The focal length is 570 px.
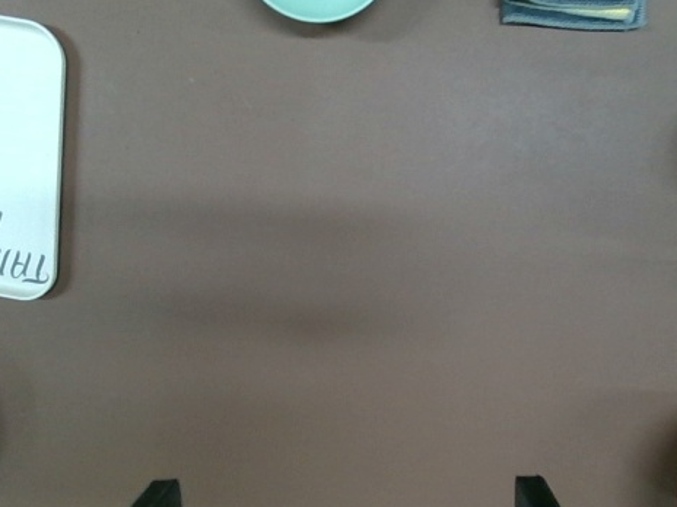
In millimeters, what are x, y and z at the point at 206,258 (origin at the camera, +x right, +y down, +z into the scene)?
(-129, 6, 569)

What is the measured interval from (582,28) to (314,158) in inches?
10.43

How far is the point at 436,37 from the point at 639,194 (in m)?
0.235

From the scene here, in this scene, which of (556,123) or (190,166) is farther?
(190,166)

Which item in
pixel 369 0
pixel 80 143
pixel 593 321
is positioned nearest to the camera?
pixel 369 0

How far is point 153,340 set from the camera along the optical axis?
59.0 cm

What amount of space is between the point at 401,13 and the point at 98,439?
0.530 meters

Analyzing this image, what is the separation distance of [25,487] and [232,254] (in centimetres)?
36.2

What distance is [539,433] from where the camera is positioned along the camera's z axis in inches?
21.66

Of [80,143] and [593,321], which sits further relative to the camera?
[80,143]

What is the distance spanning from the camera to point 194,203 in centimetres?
56.2

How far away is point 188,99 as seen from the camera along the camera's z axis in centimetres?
54.6

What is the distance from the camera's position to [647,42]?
0.481 m

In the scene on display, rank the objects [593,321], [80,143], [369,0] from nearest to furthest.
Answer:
[369,0] < [593,321] < [80,143]

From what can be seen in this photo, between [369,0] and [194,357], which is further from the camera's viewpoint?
[194,357]

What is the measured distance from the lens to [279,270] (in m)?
0.560

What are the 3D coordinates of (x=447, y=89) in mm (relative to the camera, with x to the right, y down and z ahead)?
(99, -148, 512)

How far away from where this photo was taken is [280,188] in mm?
548

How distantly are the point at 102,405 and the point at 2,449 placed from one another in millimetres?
132

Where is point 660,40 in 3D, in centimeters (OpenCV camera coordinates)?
(28.2, -18.8, 47.9)

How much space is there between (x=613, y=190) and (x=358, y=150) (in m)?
0.239

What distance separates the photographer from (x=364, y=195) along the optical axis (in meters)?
0.538

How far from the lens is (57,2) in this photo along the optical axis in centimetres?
54.9
